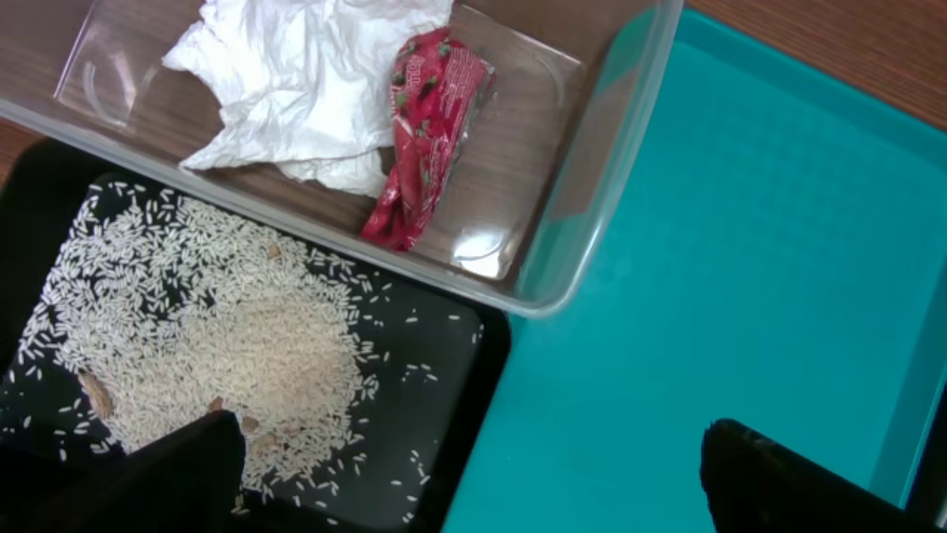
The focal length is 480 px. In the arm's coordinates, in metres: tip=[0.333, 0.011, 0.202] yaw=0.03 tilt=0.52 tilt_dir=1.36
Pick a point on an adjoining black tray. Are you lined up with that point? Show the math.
Adjoining black tray: pixel (425, 413)
Spot straight below the gripper: (428, 335)
Error right in the picture ≈ 0.000 m
Error up in the picture ≈ -0.048 m
Picture right, in the arm's axes = (cos(yaw), sin(yaw)) = (cos(0.03), sin(0.03)) = (1.000, 0.030)
Picture up, in the arm's axes = (-sin(yaw), cos(yaw)) = (-0.030, 1.000)
Move = error right × picture right + error up × picture up = 0.000 × (1.000, 0.030) + (-0.048) × (-0.030, 1.000) = (0.001, -0.048) m
New position = tip + move = (0.333, 0.011) + (0.001, -0.048) = (0.334, -0.037) m
Distance to move = √(0.001² + (-0.048)²) = 0.048 m
Lined up (within 0.02 m)? 0.048 ≥ 0.02, so no
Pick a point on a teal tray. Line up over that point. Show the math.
Teal tray: pixel (755, 316)
Spot straight below the gripper: (428, 335)
Error right in the picture ≈ 0.222 m
Error up in the picture ≈ 0.012 m
Picture right, in the arm's axes = (cos(yaw), sin(yaw)) = (cos(0.03), sin(0.03)) = (1.000, 0.030)
Picture up, in the arm's axes = (-sin(yaw), cos(yaw)) = (-0.030, 1.000)
Move = error right × picture right + error up × picture up = 0.222 × (1.000, 0.030) + 0.012 × (-0.030, 1.000) = (0.222, 0.019) m
New position = tip + move = (0.333, 0.011) + (0.222, 0.019) = (0.555, 0.030) m
Distance to move = √(0.222² + 0.019²) = 0.223 m
Lined up before the move (within 0.02 m)? 0.223 ≥ 0.02, so no
